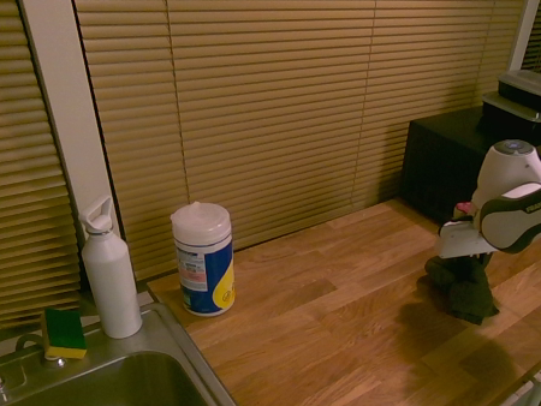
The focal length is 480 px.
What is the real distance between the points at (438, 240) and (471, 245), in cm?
6.9
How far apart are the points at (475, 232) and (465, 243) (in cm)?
3.1
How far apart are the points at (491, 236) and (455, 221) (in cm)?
15.0
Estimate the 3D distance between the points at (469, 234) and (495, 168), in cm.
15.9
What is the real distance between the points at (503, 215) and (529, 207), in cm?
4.8
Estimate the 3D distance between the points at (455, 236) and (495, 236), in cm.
16.3
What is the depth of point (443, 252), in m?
0.971
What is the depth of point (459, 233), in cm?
94.3
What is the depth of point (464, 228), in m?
0.945
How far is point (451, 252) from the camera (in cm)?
97.6
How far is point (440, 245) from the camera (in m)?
0.966
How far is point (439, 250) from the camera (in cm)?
97.3
